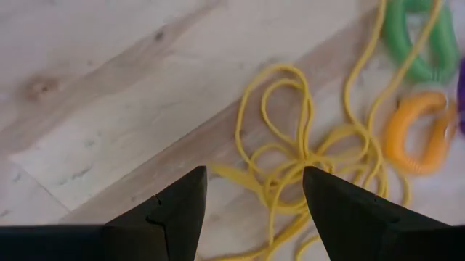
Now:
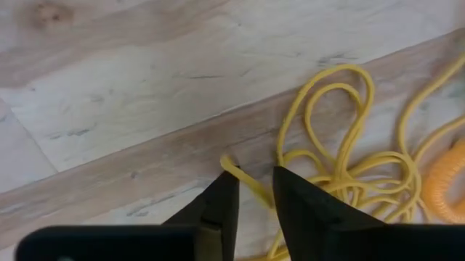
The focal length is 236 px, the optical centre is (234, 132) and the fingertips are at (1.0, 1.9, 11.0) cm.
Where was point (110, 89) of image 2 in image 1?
[98, 133]
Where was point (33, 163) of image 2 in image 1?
[48, 209]
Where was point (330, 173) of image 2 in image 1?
[297, 156]
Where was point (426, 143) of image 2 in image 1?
[372, 111]
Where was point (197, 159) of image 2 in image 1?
[183, 171]
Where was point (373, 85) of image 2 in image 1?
[304, 76]
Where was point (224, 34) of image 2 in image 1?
[176, 67]
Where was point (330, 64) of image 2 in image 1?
[267, 67]
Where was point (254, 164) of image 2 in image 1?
[233, 164]
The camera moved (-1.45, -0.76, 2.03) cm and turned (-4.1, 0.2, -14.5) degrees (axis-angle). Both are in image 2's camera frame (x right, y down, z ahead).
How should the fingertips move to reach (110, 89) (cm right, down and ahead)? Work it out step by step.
Match in image 1: (98, 133)
Lens distortion: small
Corrected for the turn = (98, 133) rotated by (4.1, -0.2, 14.5) degrees = (102, 82)
Shift in x = 102 − 110 = -8 px, too small to triangulate
Depth by eye ≈ 9.2 cm
Right of the camera = (x − centre x) × depth / focal length = (110 − 234) × 9.2 / 236 = -4.8 cm
Down from the camera = (y − centre y) × depth / focal length = (89 − 132) × 9.2 / 236 = -1.7 cm
Offset = (right, down, depth) − fingertips = (-4.8, -1.7, 9.2) − (1.0, 1.9, 11.0) = (-5.8, -3.6, -1.8) cm
Between the fingers? no
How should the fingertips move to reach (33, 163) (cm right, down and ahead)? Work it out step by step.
Match in image 1: (48, 209)
Lens distortion: small
Corrected for the turn = (48, 209) rotated by (4.1, -0.2, 14.5) degrees = (38, 143)
Shift in y = 143 − 163 = -20 px
Pixels from centre = 143 − 132 = 11 px
Depth = (focal length × move down − pixels from centre × move ahead) / shift = (236 × (-0.76) − 11 × 2.03) / (-20) = (-179.36 − 22.33) / (-20) = -201.69 / (-20) = 10.1 cm
Right of the camera = (x − centre x) × depth / focal length = (33 − 234) × 10.1 / 236 = -8.6 cm
Down from the camera = (y − centre y) × depth / focal length = (163 − 132) × 10.1 / 236 = 1.3 cm
Offset = (right, down, depth) − fingertips = (-8.6, 1.3, 10.1) − (1.0, 1.9, 11.0) = (-9.6, -0.6, -0.9) cm
Between the fingers? no
